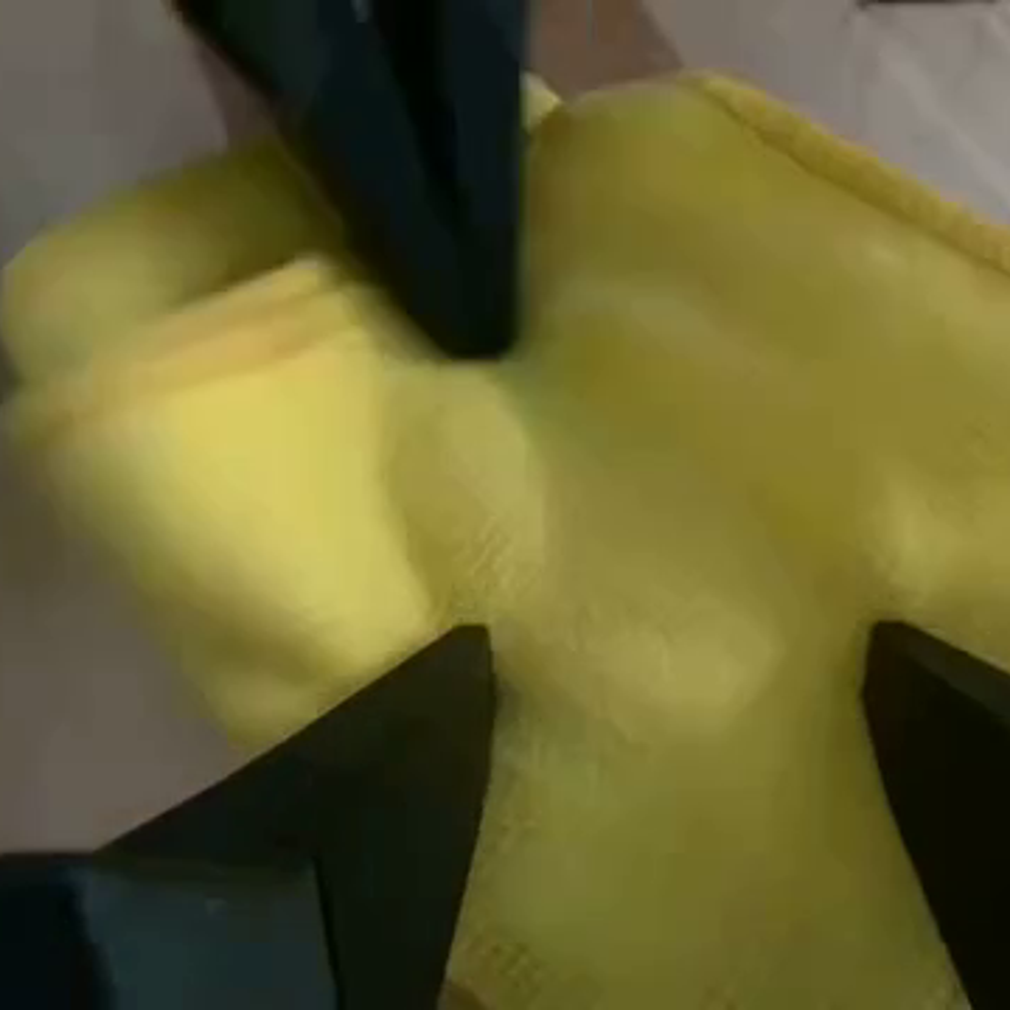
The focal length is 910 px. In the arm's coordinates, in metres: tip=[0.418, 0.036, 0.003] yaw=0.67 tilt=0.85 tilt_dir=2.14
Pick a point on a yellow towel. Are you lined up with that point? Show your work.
Yellow towel: pixel (756, 534)
Going straight down, the gripper lands at: (685, 662)
Error right in the image ≈ 0.008 m
Error up in the image ≈ 0.015 m
Image right, in the arm's axes = (cos(yaw), sin(yaw)) = (cos(0.67), sin(0.67)) = (0.784, 0.621)
Image up, in the arm's axes = (-sin(yaw), cos(yaw)) = (-0.621, 0.784)
Move = error right × image right + error up × image up = 0.008 × (0.784, 0.621) + 0.015 × (-0.621, 0.784) = (-0.003, 0.017) m
Goal = tip + move = (0.418, 0.036) + (-0.003, 0.017) = (0.415, 0.053) m
Length of the move = √((-0.003)² + 0.017²) = 0.017 m
Lined up (within 0.02 m)? 0.017 < 0.02, so yes
